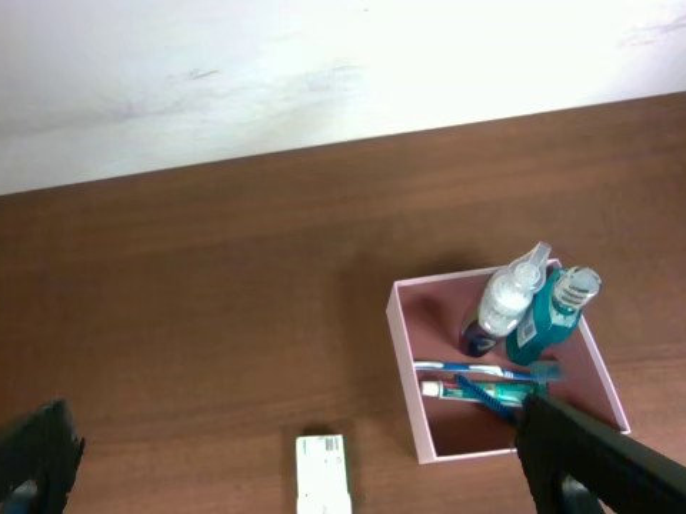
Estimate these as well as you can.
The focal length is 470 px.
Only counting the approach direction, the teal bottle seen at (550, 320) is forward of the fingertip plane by 31.4 centimetres.
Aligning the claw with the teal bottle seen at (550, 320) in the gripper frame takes 24.5 centimetres to the right and 18.5 centimetres down.
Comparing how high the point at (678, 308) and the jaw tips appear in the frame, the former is higher.
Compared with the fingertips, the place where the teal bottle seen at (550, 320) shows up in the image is higher.
